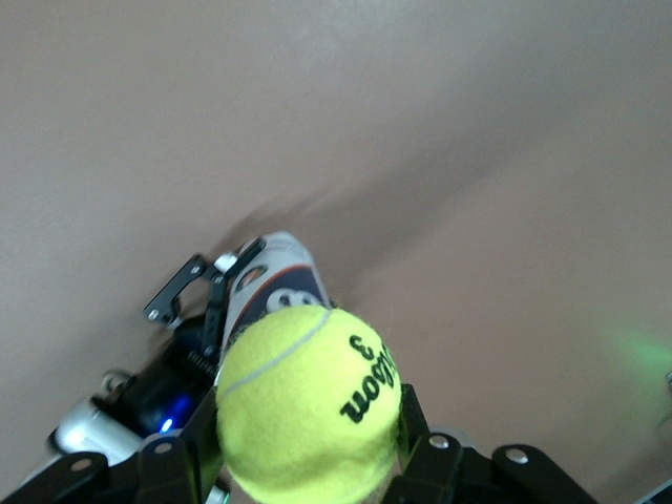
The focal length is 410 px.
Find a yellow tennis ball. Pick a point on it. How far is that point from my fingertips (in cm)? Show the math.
Where the fingertips would meet: at (311, 401), depth ≈ 16.4 cm
Yellow tennis ball: at (309, 387), depth ≈ 12.2 cm
Forward = object depth − fingertip depth = 12.2 − 16.4 = -4.2 cm
Right of the fingertips ≈ 0.2 cm
Down from the fingertips ≈ -1.9 cm
Straight-line distance = √(forward² + right² + down²) = √((-4.2)² + 0.2² + (-1.9)²) = 4.6 cm
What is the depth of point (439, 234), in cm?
43.4
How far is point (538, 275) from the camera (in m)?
0.473
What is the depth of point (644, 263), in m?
0.497
